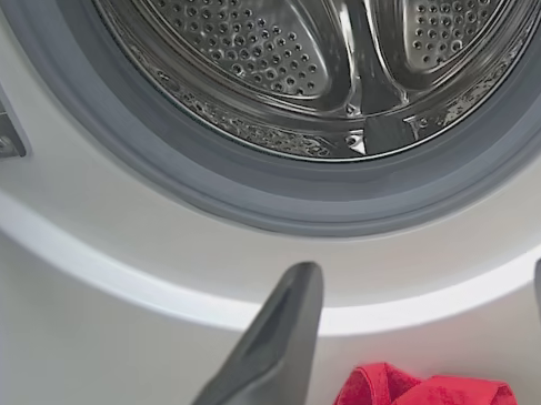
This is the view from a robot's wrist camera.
**Question:** i need the depth for point (529, 91)
Roughly is fine. Reply in plain English.
**Answer:** The scene depth at point (529, 91) is 295 mm.

**Question:** Checking: how far is point (116, 209) from my camera right now? Roughly is fine. Reply in plain English.
**Answer:** In camera coordinates, point (116, 209) has a depth of 379 mm.

**Question:** Is point (496, 160) less than 200 mm from the camera?
**Answer:** No.

**Question:** What's the length of the vector from point (116, 209) to point (498, 51)? Roughly is fine. Reply in plain English.
**Answer:** The estimated distance from point (498, 51) to point (116, 209) is 258 mm.

**Question:** What's the camera's distance to point (84, 121)? Roughly is fine. Reply in plain English.
**Answer:** The range from the camera to point (84, 121) is 346 mm.

**Question:** Check: point (502, 218) nearer than 160 mm to camera?
**Answer:** No.

**Question:** How far is point (502, 218) from point (496, 160)? Roughly is fine. Reply in plain English.
**Answer:** Taking depth into account, point (502, 218) and point (496, 160) are 47 mm apart.

